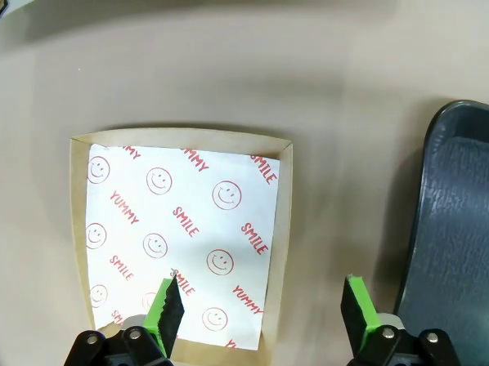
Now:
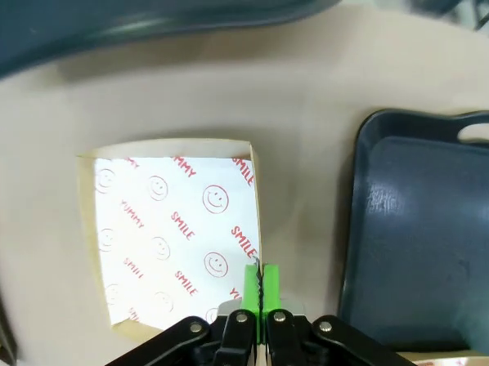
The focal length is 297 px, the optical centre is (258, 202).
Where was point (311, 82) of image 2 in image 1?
[360, 53]
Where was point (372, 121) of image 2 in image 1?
[450, 112]
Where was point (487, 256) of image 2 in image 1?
out of view
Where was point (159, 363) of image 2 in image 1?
on the gripper
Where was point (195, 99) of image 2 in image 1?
[191, 68]
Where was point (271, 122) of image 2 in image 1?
[302, 105]
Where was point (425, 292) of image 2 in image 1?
[474, 332]
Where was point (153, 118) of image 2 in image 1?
[131, 96]
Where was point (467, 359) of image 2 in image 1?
out of view
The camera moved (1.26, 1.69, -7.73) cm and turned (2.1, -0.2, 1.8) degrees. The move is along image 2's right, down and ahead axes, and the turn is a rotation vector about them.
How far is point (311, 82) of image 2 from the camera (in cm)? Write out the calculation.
Same point in image 1: (360, 53)
Lens distortion: too large to triangulate
Depth by eye ~ 22.7 cm
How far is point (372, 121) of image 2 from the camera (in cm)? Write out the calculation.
Same point in image 1: (450, 112)
Lens distortion: too large to triangulate
Depth by eye ~ 20.6 cm
